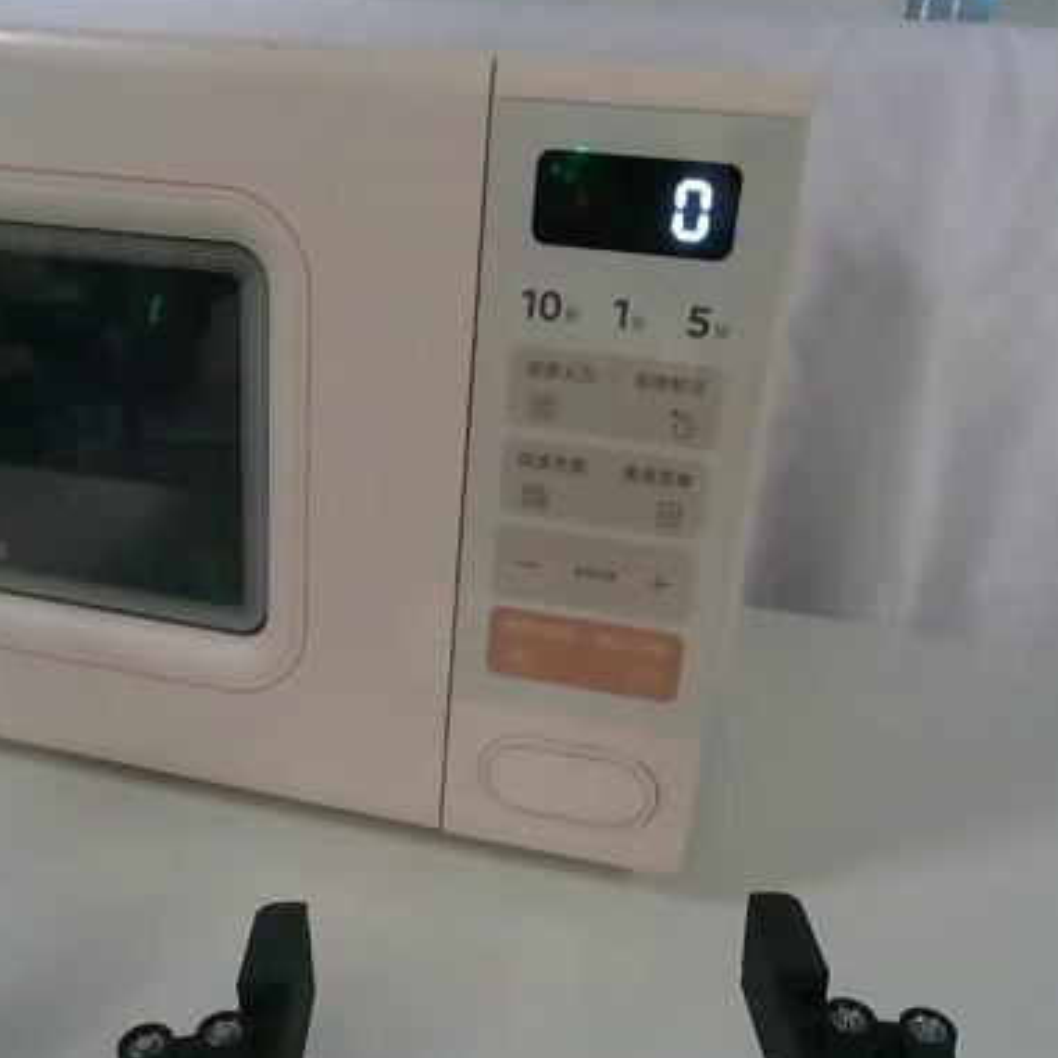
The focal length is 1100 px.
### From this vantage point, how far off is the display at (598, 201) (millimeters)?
285 mm from the camera.

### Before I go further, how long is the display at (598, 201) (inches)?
close to 2.0 in

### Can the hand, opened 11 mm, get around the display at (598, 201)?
no

